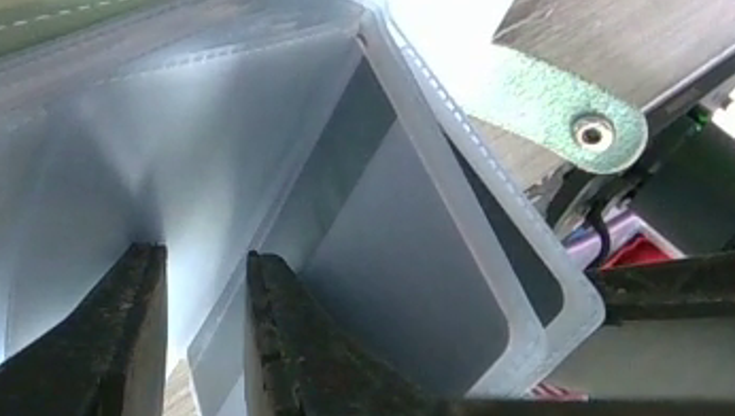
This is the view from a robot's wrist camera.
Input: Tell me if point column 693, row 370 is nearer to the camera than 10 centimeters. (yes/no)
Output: no
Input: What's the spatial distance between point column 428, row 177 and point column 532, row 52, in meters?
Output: 0.15 meters
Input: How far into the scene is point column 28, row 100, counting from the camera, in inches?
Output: 4 inches
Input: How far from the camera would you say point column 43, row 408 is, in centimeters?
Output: 8 centimeters
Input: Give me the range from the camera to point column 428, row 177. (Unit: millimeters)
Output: 126 millimeters
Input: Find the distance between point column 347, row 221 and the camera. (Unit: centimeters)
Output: 14 centimeters
